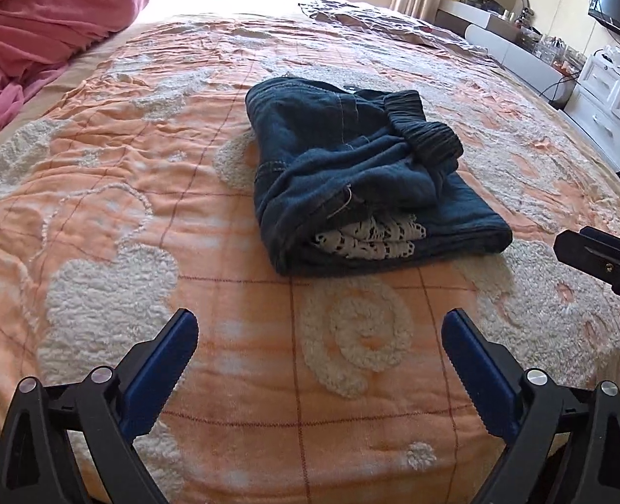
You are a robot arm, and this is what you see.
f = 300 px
- estimated depth of the surface at <360, 332>: 6.1 in.
- the surface at <523, 136> observed depth: 15.2 in.
- sensor-to-surface at <242, 52> distance: 17.0 in.
- the surface at <90, 299> depth: 5.3 in.
- depth order the surface at <218, 146> vs the surface at <335, 18> - farther: The surface at <335, 18>.
- depth at the surface at <331, 240>: 6.5 in.
